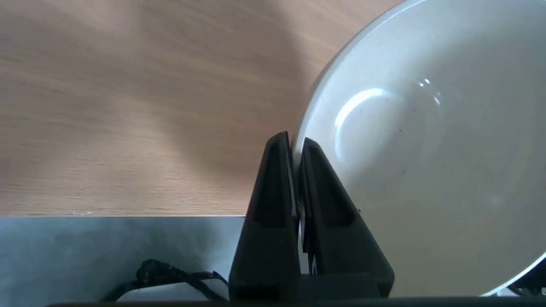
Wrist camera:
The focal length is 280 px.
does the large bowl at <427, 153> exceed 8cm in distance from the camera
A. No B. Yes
B
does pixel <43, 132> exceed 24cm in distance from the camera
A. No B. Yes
A
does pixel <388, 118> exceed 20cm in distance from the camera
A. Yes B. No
B
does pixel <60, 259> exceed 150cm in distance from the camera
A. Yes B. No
B
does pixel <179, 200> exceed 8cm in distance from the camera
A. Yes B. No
A
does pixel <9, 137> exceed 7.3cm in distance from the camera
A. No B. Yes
B
